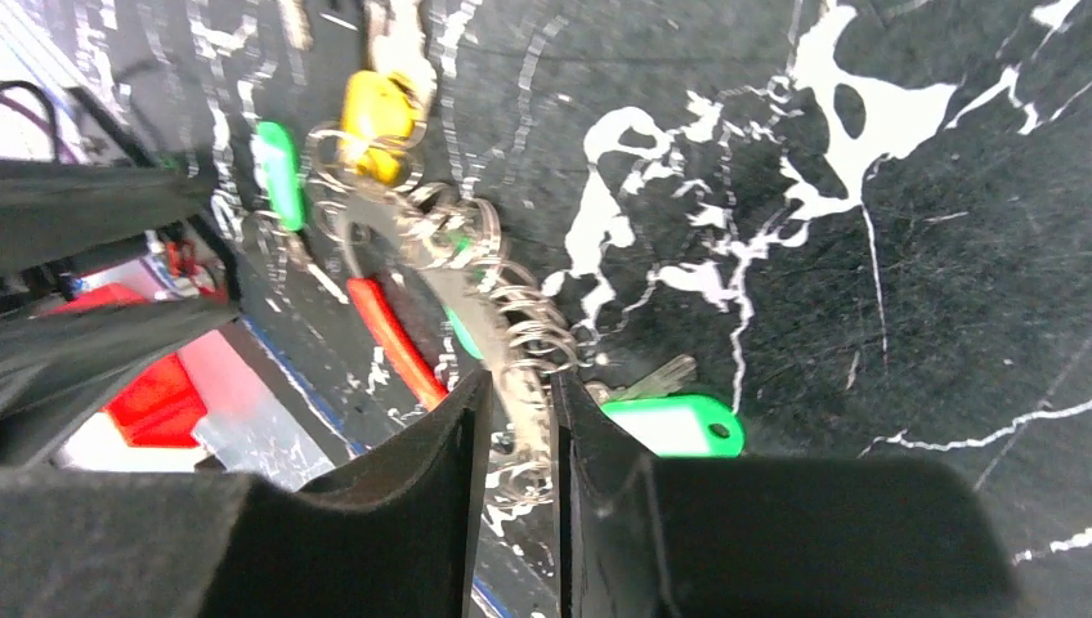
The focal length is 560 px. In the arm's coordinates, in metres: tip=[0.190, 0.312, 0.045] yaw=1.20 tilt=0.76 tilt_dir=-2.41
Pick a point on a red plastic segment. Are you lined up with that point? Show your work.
Red plastic segment: at (366, 292)
Going straight down, the gripper lands at: (586, 331)
Gap right in the image ~ -0.110 m
Gap up in the image ~ -0.024 m (measured in the arm's xy plane; from this camera angle, the point appears above the landing spot)
Image right, in the arm's axes = (cos(yaw), sin(yaw)) = (cos(1.20), sin(1.20)) = (0.362, 0.932)
Image up, in the arm's axes = (-sin(yaw), cos(yaw)) = (-0.932, 0.362)
Move = gap right * image right + gap up * image up = -0.110 * (0.362, 0.932) + (-0.024) * (-0.932, 0.362) = (-0.017, -0.111) m
Goal = tip + move = (0.190, 0.312) + (-0.017, -0.111) = (0.173, 0.201) m
Distance to move = sqrt((-0.017)**2 + (-0.111)**2) = 0.112 m
Lined up (within 0.02 m)? 0.112 >= 0.02, so no
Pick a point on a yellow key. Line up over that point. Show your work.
Yellow key: at (376, 115)
Going straight down, the gripper lands at: (586, 331)
Gap right in the image ~ -0.081 m
Gap up in the image ~ 0.053 m
Image right, in the arm's axes = (cos(yaw), sin(yaw)) = (cos(1.20), sin(1.20)) = (0.362, 0.932)
Image up, in the arm's axes = (-sin(yaw), cos(yaw)) = (-0.932, 0.362)
Move = gap right * image right + gap up * image up = -0.081 * (0.362, 0.932) + 0.053 * (-0.932, 0.362) = (-0.079, -0.056) m
Goal = tip + move = (0.190, 0.312) + (-0.079, -0.056) = (0.111, 0.256) m
Distance to move = sqrt((-0.079)**2 + (-0.056)**2) = 0.097 m
Lined up already (within 0.02 m)? 0.097 >= 0.02, so no
